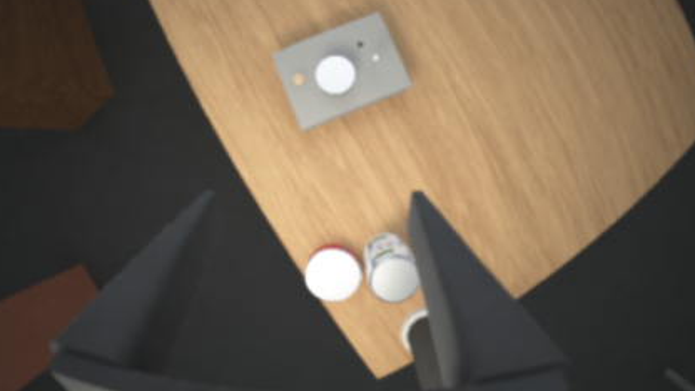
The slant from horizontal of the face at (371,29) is 0°.
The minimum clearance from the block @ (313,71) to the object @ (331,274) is 6.9 inches.
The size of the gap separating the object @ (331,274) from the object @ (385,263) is 0.4 inches.
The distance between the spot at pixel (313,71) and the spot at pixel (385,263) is 10.8 inches.
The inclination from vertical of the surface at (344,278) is 90°.
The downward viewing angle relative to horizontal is 83°.
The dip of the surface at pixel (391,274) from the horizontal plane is 0°.
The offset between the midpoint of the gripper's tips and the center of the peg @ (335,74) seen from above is 4.7 inches.
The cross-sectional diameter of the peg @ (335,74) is 1.9 inches.
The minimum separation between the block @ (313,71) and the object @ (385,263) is 7.3 inches.
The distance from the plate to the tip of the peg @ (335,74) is 1.2 inches.
